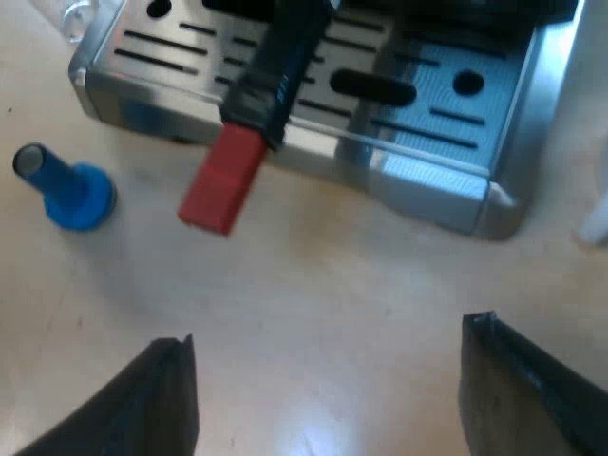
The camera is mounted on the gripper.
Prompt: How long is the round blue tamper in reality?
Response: approximately 7.1 centimeters

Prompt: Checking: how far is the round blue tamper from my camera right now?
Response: approximately 41.2 centimeters

